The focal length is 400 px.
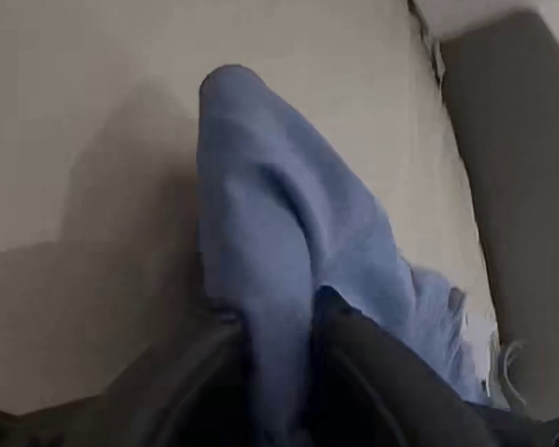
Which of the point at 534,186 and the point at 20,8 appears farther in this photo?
the point at 534,186

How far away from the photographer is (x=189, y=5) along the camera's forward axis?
0.192 m

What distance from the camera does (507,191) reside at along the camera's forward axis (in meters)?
1.088

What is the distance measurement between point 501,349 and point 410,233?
67.0 cm

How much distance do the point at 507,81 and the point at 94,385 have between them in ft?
4.911

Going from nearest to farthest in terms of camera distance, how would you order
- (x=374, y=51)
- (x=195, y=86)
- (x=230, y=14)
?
(x=195, y=86)
(x=230, y=14)
(x=374, y=51)

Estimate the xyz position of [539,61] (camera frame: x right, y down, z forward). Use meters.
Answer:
(0.948, -0.528, 1.141)

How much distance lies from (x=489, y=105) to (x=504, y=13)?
0.479m

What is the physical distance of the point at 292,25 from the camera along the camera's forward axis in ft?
1.001

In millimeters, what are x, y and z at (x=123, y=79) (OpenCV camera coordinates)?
(-66, -58, 150)

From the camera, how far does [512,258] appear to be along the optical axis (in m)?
1.016

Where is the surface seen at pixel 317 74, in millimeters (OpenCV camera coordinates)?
(33, -129, 327)

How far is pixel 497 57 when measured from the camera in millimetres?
1260

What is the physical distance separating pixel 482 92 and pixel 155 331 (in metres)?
1.444

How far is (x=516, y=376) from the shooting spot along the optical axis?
0.897 m

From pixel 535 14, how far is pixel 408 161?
1.274 meters

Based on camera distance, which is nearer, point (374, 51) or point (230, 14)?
point (230, 14)

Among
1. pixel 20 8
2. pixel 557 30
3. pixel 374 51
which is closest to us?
pixel 20 8

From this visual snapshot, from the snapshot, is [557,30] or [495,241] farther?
[557,30]

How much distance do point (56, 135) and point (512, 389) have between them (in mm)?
1060

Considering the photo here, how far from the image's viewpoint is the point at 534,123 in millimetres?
1093

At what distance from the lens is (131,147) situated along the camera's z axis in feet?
0.495

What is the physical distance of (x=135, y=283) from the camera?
0.143m
